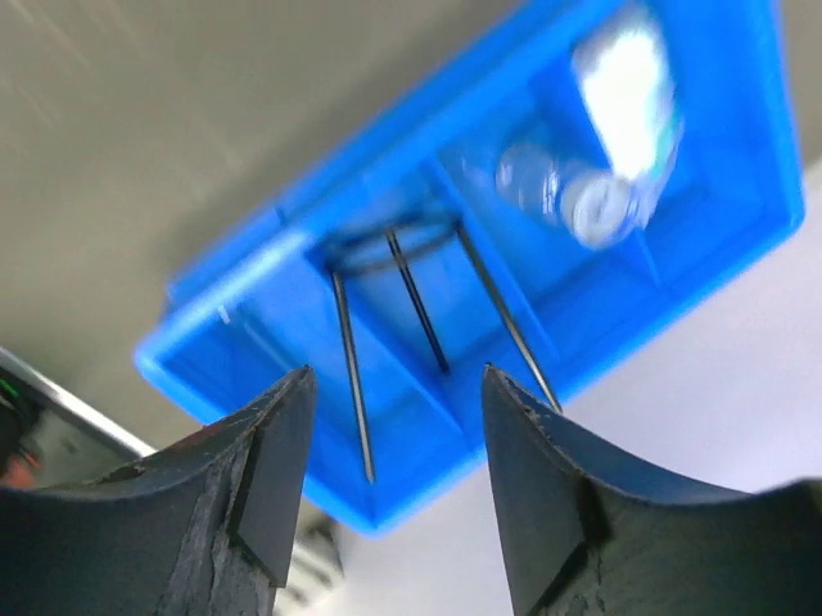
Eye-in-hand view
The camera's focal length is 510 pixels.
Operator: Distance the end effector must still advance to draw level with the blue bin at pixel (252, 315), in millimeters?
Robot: 128
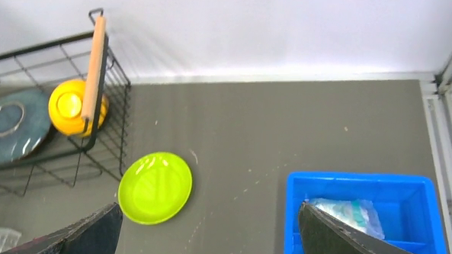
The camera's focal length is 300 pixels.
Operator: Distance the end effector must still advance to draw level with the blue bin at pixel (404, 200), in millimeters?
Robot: 183
